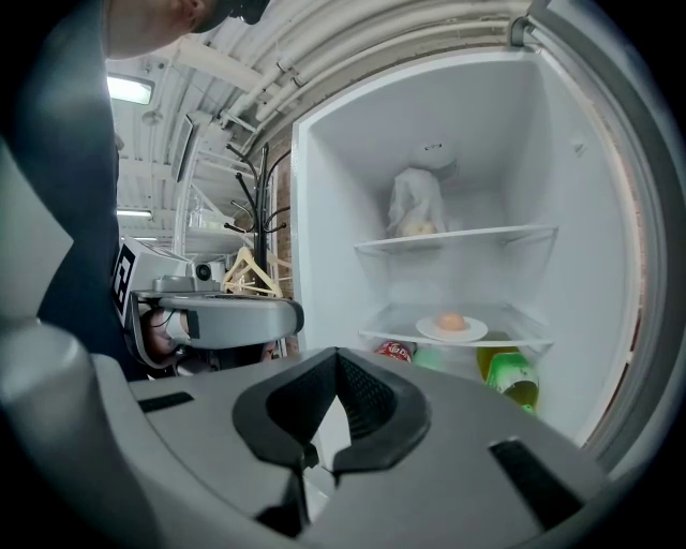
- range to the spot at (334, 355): 9.9 centimeters
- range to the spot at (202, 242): 92.0 centimeters
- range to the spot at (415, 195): 36.8 centimeters
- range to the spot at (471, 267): 46.3 centimeters
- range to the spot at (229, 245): 106.4 centimeters
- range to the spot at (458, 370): 41.0 centimeters
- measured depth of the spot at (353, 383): 8.5 centimeters
